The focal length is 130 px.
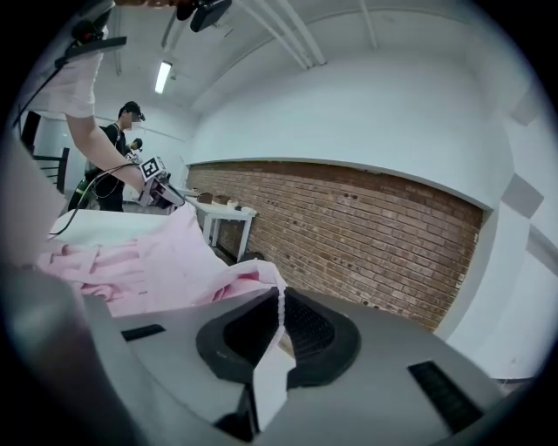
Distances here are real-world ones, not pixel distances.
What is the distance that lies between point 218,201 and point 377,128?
1.890 m

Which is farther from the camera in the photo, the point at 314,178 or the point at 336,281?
the point at 314,178

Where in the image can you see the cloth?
(165, 260)

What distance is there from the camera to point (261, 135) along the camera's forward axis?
1.410 m

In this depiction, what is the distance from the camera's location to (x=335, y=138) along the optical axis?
3.027 ft

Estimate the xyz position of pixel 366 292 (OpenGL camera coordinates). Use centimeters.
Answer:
(67.0, -52.7, -86.8)

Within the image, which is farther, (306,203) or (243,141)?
(243,141)

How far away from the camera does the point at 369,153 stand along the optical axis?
0.780m

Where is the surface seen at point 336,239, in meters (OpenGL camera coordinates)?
(0.456, -0.119, -1.034)

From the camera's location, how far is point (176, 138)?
280.6cm

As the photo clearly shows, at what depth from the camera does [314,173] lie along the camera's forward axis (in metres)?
1.160

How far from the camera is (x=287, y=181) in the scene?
1.330 m

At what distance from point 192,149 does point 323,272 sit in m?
4.380

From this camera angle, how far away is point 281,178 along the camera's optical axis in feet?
4.512

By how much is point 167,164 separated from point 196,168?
3.650ft

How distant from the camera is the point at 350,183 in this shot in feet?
3.210

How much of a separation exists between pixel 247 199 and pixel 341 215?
3.879 feet

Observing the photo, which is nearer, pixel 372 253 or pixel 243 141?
pixel 372 253
